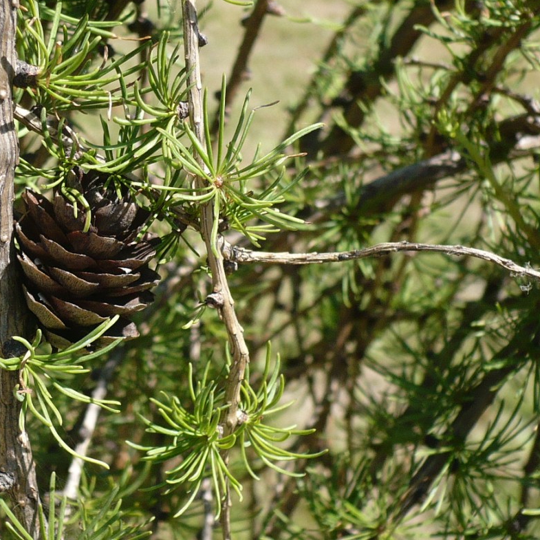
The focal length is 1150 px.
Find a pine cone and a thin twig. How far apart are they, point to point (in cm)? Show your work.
Pine cone: pixel (85, 261), depth ≈ 18.5 cm
Thin twig: pixel (92, 420), depth ≈ 23.5 cm
Offset across the image ≈ 3.3 cm
Depth offset = 23.5 − 18.5 = 5.0 cm
Total distance = √(offset across the image² + depth offset²) = √(3.3² + 5.0²) = 6.0 cm
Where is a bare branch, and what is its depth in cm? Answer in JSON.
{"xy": [253, 29], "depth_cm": 29.9}
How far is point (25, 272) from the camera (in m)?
0.183
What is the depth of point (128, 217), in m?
0.186
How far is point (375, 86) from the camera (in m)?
0.327
